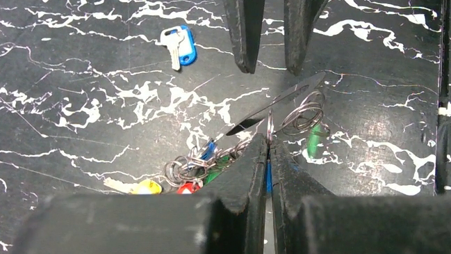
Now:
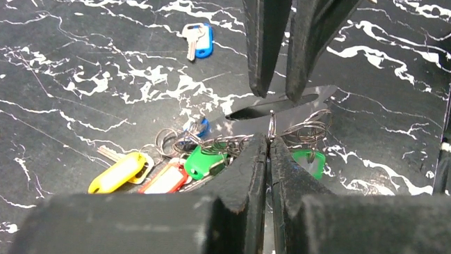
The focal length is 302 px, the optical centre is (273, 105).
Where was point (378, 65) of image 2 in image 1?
[366, 38]
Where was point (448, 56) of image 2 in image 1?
[434, 15]
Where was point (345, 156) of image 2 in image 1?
[349, 140]
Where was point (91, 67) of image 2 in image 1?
[77, 96]
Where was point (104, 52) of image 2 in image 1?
[86, 78]
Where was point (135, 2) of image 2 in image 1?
[102, 14]
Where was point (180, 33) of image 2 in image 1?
[158, 41]
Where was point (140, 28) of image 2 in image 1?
[115, 43]
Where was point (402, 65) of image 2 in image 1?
[390, 34]
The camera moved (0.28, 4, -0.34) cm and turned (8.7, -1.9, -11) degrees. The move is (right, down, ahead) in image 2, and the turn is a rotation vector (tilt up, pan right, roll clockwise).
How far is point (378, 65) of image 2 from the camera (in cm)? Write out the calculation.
Match in image 1: (366, 38)
Lens distortion: small
Without the rotation = (366, 38) rotated by (-8.7, 1.9, 11) degrees = (382, 104)
Shift in y = 104 - 65 = 39 px
Pixels from centre = 104 - 105 = -1 px
Depth = (focal length · move down - pixels from centre · move ahead) / shift = (302 · 4 - (-1) · (-0.34)) / 39 = (1208 - 0.34) / 39 = 1207.66 / 39 = 31.0 cm
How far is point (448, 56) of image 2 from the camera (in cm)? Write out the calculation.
Match in image 1: (434, 15)
Lens distortion: small
Without the rotation = (434, 15) rotated by (-8.7, 1.9, 11) degrees = (453, 94)
Shift in y = 94 - 56 = 38 px
Pixels from centre = 94 - 105 = -11 px
Depth = (focal length · move down - pixels from centre · move ahead) / shift = (302 · 4 - (-11) · (-0.34)) / 38 = (1208 - 3.74) / 38 = 1204.26 / 38 = 31.7 cm
